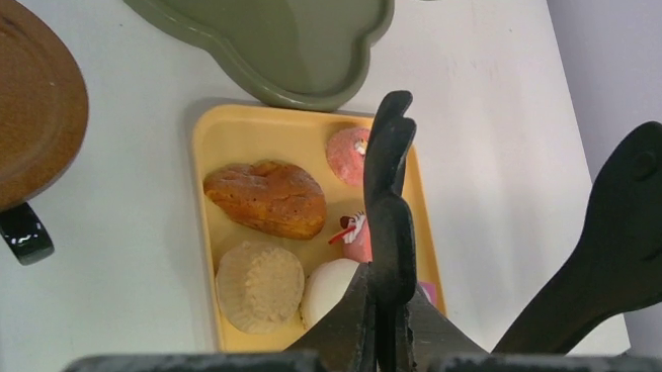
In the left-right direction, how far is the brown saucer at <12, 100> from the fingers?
0.164 meters left
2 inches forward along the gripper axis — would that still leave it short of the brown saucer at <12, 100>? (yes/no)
Yes
